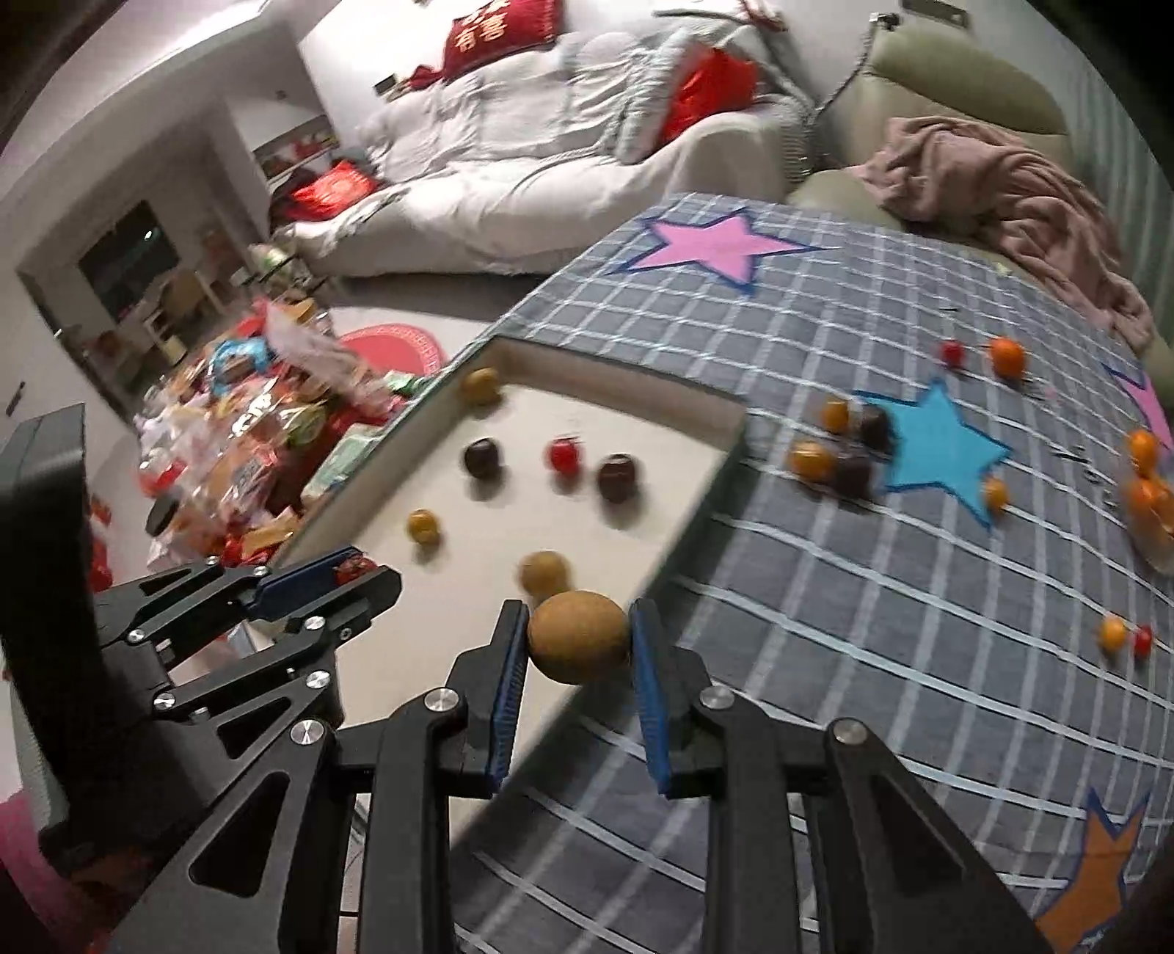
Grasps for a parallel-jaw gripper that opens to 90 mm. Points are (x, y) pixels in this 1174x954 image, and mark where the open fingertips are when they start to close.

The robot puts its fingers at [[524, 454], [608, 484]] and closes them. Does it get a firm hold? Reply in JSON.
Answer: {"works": false, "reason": "blocked"}

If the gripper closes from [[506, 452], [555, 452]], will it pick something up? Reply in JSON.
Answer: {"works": false, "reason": "finger_hits_object"}

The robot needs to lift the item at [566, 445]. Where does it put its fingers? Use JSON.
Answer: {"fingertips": [[536, 480], [601, 455]]}

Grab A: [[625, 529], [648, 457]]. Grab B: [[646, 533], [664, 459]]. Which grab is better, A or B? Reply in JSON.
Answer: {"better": "A", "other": "slips"}

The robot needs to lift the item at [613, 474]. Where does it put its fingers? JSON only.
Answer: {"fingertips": [[579, 517], [663, 465]]}

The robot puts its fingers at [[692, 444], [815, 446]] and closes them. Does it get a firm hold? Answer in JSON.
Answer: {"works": false, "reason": "slips"}

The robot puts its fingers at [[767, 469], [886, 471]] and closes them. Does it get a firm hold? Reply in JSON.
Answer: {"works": true}

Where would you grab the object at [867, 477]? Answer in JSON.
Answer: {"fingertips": [[779, 448], [880, 502]]}

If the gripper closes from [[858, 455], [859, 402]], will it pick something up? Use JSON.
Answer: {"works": true}

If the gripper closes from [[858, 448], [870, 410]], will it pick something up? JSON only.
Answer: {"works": true}

